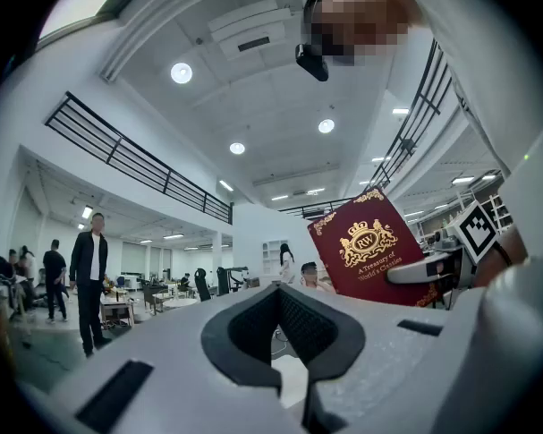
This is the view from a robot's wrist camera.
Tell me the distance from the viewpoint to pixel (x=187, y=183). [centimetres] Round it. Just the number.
381
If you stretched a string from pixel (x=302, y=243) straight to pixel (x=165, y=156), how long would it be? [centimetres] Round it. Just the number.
500
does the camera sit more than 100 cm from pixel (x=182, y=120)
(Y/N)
Y.
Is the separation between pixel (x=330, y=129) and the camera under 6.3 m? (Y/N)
Y.
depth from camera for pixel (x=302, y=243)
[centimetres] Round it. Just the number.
448
